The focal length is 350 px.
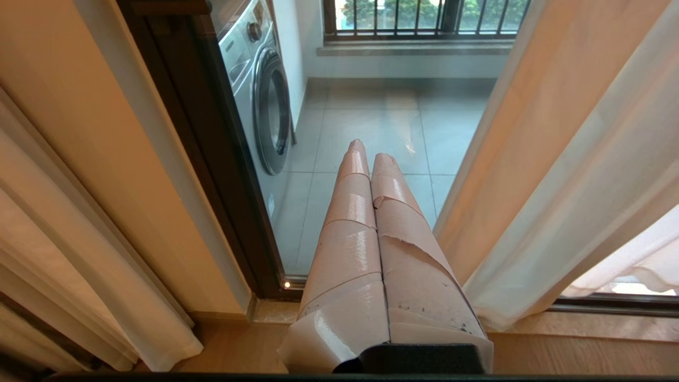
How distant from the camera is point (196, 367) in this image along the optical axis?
1.161m

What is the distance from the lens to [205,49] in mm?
587

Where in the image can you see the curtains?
(556, 158)

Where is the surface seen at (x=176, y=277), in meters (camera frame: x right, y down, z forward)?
(-0.454, 0.219, 0.964)

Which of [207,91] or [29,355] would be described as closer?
[207,91]

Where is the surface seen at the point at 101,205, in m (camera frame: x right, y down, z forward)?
(-0.514, 0.012, 0.742)

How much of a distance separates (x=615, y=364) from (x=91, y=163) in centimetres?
150.0

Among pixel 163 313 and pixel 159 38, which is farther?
pixel 163 313

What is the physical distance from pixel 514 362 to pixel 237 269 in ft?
3.023

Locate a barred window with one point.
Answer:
[424,16]

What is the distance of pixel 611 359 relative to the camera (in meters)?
1.058

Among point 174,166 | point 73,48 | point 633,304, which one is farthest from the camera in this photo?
point 633,304

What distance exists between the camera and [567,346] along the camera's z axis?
1.092 metres

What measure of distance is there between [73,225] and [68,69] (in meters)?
0.291

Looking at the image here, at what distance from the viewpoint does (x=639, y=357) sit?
1.057 metres

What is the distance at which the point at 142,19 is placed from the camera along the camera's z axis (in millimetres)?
536

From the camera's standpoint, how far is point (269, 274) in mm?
1150

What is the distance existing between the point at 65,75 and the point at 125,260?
1.315ft

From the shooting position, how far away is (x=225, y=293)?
3.431ft
